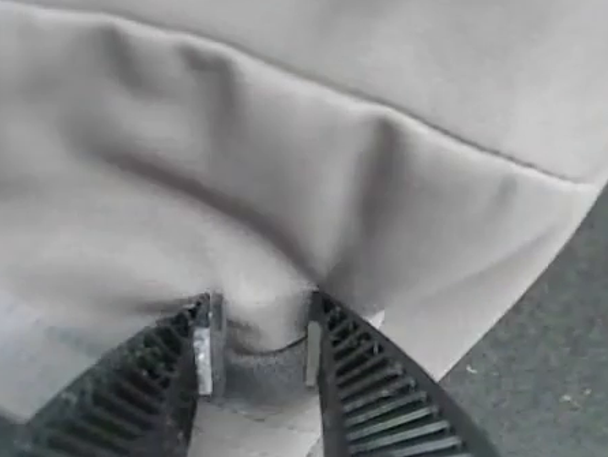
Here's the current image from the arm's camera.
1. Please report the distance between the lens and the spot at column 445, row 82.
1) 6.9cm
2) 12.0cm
2)
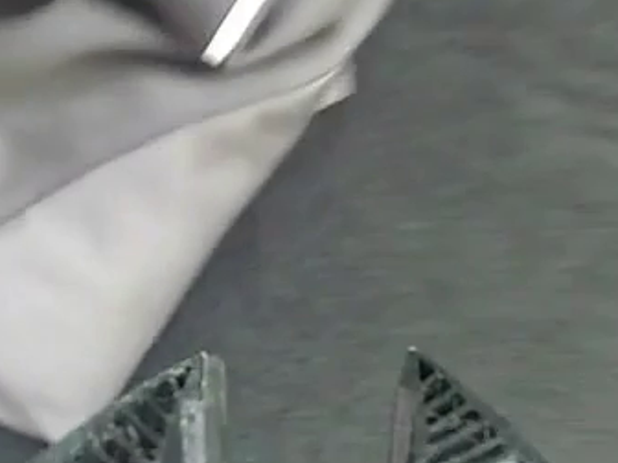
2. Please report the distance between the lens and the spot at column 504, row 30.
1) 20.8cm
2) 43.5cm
1)
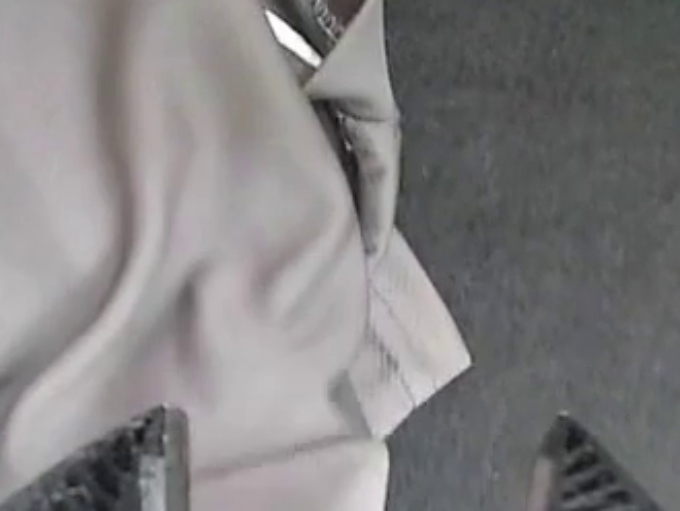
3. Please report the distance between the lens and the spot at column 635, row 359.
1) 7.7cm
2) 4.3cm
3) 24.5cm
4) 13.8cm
3)
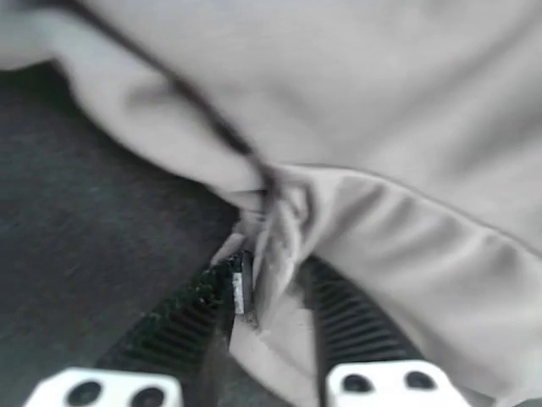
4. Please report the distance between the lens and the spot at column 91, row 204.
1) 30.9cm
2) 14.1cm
2)
